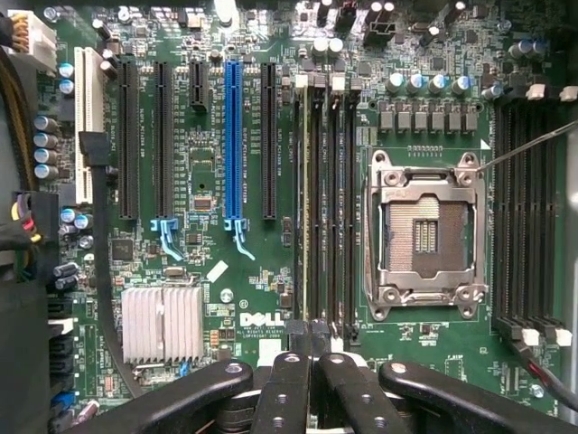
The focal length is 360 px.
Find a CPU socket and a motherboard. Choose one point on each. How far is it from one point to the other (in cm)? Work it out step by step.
CPU socket: at (424, 225), depth ≈ 21.9 cm
Motherboard: at (233, 198), depth ≈ 20.7 cm
Difference in the image plane ≈ 11.7 cm
Depth difference = 21.9 - 20.7 = 1.2 cm
Total distance = sqrt(difference in the image plane^2 + depth difference^2) = sqrt(11.7^2 + 1.2^2) = 11.8 cm
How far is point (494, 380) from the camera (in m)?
0.227
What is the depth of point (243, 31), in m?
0.214
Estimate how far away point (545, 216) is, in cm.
22.2
